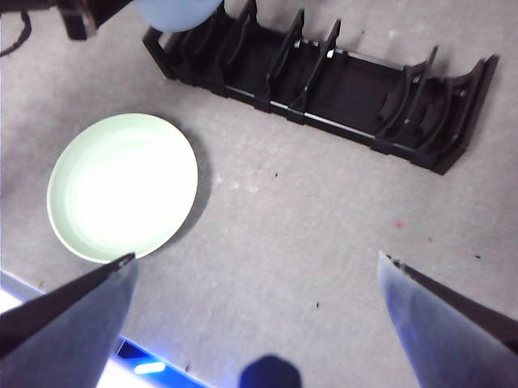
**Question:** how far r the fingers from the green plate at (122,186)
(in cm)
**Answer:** 40.7

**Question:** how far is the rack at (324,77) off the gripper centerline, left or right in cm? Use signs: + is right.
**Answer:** 8.0

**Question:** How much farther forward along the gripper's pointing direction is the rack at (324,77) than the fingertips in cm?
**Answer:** 40.2

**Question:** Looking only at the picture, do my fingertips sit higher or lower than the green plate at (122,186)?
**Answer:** lower

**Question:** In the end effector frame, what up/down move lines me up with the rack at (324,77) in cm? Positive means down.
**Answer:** -4.0

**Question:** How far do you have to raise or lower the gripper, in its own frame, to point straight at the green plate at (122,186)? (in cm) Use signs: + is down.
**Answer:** 9.7

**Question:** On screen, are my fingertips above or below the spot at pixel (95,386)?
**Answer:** above

